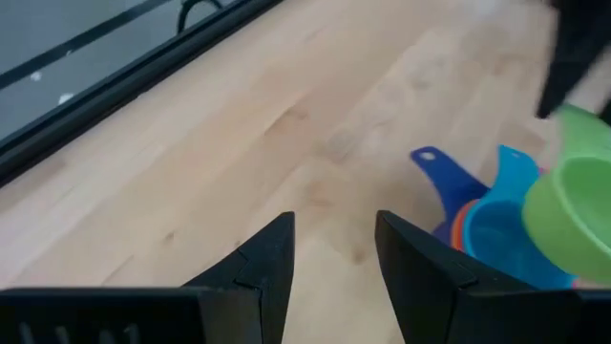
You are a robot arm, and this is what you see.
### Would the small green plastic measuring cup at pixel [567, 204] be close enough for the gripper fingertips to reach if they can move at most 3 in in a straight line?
No

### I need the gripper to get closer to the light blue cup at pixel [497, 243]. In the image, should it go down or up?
Down

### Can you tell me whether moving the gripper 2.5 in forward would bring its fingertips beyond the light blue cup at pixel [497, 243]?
No

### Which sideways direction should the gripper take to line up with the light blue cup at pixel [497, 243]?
Right

